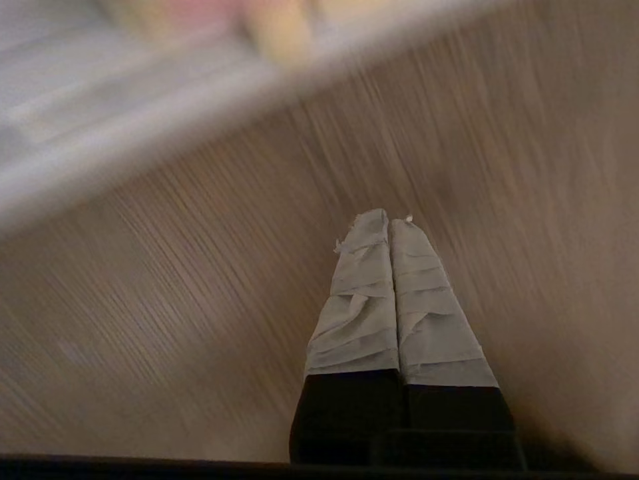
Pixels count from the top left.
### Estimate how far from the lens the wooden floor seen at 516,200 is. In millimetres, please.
about 469 millimetres

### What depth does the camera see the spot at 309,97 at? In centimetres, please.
about 32.7 centimetres

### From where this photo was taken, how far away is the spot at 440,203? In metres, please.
about 0.417 metres

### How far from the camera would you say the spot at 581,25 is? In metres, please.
about 0.448 metres

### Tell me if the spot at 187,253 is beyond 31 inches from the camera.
no

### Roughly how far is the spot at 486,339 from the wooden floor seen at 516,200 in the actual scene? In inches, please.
about 6.7 inches

